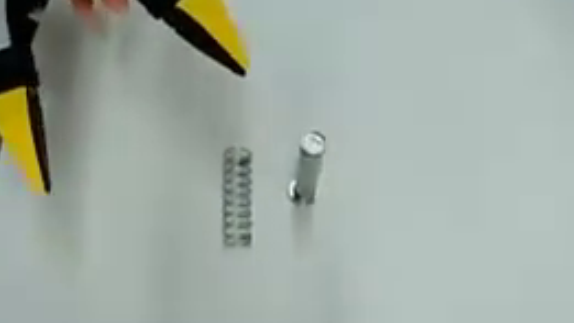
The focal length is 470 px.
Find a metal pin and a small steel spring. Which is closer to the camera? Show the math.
Metal pin: pixel (313, 143), depth ≈ 20.1 cm
Small steel spring: pixel (236, 159), depth ≈ 25.6 cm
Compare the depths: 20.1 < 25.6
Closer: metal pin
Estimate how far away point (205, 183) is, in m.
0.256
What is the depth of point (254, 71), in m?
0.283
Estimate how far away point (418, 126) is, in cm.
27.7
